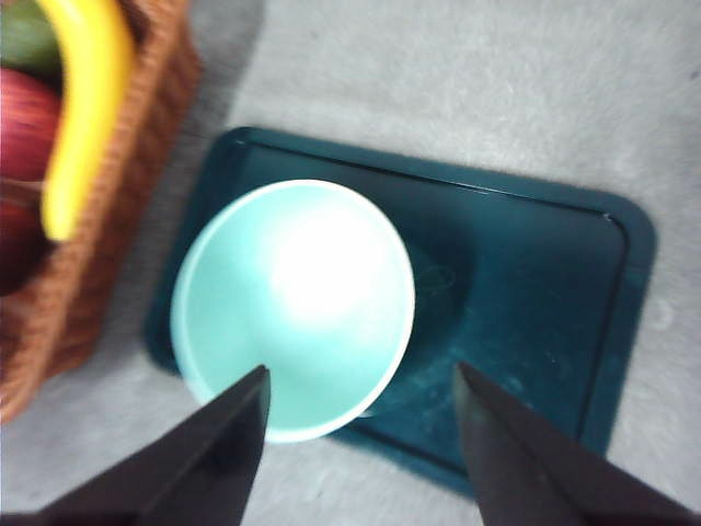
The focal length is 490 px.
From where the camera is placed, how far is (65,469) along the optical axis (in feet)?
1.05

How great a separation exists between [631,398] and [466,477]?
0.286 feet

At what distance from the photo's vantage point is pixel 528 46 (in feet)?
0.93

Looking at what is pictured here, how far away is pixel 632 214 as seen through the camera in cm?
24.3

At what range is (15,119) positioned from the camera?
1.006 feet

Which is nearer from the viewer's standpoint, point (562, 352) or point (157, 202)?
point (562, 352)

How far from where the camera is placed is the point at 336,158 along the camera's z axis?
0.30 meters

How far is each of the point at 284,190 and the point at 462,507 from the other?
184mm

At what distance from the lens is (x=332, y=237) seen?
27.8 centimetres

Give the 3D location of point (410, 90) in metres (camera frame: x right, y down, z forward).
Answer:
(0.031, -0.104, 0.301)

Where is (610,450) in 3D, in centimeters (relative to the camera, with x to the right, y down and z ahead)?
(11.8, 8.9, 23.4)

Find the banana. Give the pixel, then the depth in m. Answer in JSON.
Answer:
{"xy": [83, 111], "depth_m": 0.298}

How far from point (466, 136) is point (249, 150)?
139 mm

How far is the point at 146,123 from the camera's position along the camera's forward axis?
297 mm

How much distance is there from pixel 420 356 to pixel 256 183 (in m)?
0.15

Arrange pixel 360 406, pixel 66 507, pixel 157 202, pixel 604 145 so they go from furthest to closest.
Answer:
pixel 157 202, pixel 604 145, pixel 360 406, pixel 66 507

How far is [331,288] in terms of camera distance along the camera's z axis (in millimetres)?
288

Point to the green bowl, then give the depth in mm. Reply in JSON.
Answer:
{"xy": [292, 307], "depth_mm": 292}

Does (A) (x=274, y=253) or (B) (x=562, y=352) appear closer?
(B) (x=562, y=352)
